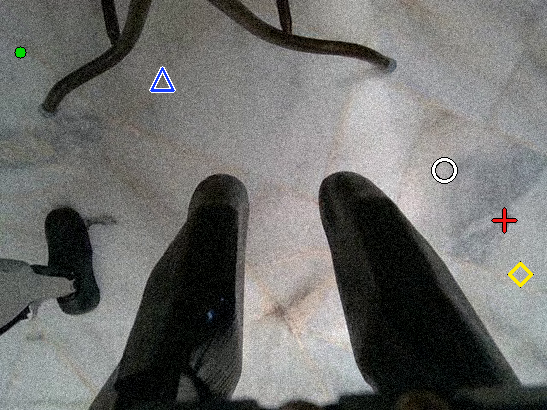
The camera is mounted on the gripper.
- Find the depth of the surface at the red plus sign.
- 66.9 cm.
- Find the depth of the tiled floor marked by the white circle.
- 66.3 cm.
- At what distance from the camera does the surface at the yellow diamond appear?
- 67.0 cm.
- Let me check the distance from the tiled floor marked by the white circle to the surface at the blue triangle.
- 55.9 cm.
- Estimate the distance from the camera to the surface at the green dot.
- 63.7 cm.
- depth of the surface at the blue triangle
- 64.5 cm.
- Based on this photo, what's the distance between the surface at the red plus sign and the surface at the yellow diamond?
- 10.9 cm.
